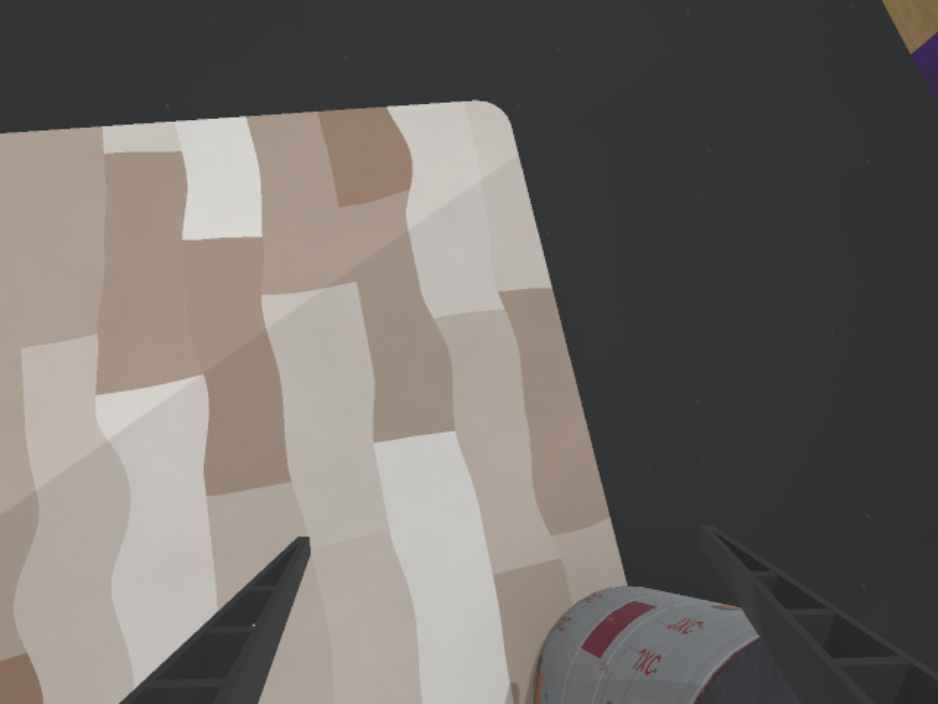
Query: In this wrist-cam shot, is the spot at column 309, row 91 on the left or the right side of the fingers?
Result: left
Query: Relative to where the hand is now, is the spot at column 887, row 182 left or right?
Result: right
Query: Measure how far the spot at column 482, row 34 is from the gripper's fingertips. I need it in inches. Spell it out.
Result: ten inches
